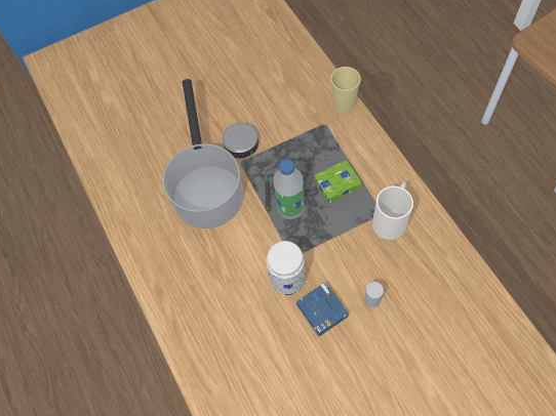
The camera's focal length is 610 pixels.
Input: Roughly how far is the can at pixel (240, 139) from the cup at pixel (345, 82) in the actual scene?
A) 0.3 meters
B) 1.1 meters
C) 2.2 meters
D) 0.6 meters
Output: A)
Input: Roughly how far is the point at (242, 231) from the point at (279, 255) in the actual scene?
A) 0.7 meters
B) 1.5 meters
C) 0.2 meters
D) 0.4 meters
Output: C)
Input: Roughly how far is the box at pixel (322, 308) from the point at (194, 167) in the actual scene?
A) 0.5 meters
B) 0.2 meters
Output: A)
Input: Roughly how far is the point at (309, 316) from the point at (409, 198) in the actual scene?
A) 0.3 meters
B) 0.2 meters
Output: A)
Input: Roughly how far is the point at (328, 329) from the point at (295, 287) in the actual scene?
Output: 0.1 meters
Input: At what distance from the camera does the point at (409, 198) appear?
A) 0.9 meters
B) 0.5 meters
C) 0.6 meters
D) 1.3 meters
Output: D)
